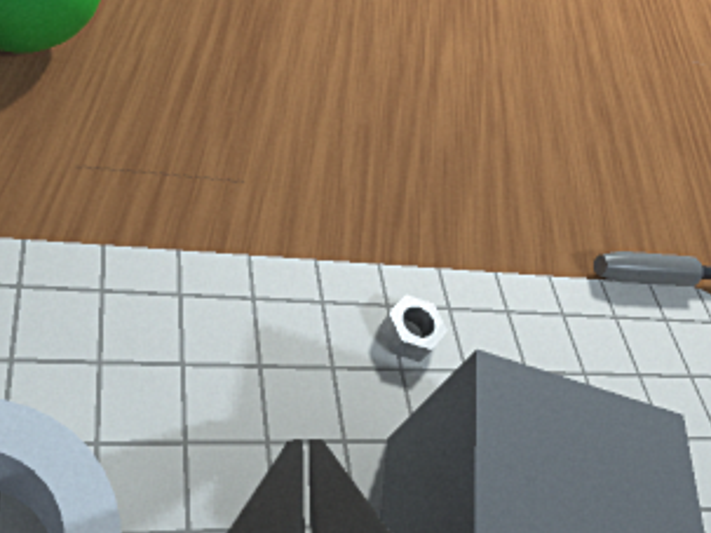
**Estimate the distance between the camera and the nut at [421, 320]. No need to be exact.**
Around 193 millimeters

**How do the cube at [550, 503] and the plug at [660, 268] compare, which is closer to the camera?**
The cube

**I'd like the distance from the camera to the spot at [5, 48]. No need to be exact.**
Around 184 millimeters

